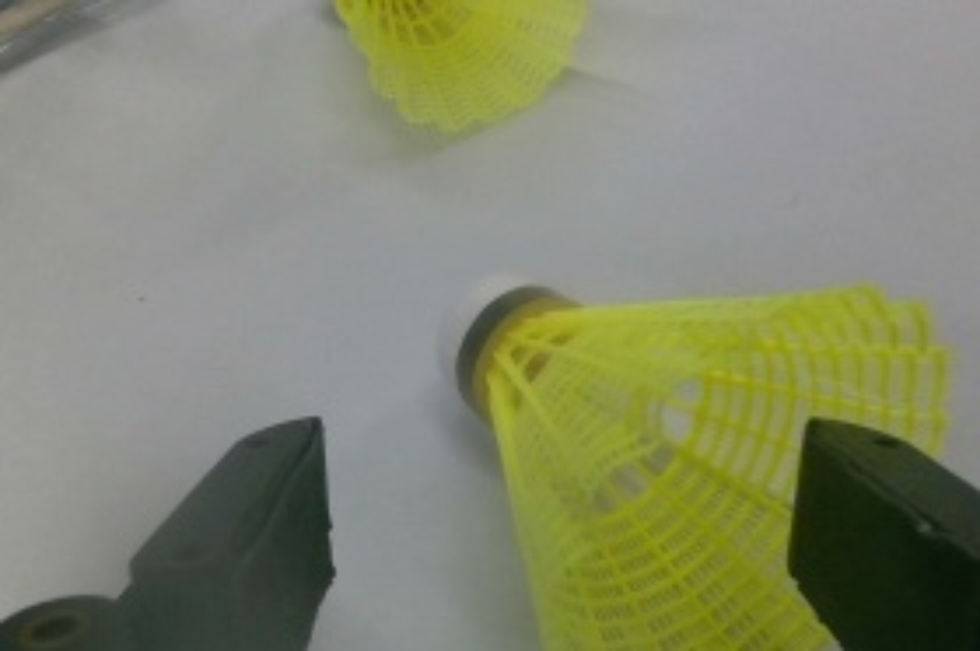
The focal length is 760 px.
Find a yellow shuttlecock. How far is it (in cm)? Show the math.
Location: (463, 57)
Edges: (369, 66), (565, 66)
Size in pixels = 565 - 369 = 196 px
True size ≈ 5.4 cm
Depth = focal length × true size / size in pixels = 760 × 5.4 / 196 = 20.9 cm
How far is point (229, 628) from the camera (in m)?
0.064
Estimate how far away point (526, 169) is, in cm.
19.3
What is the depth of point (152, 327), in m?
0.184
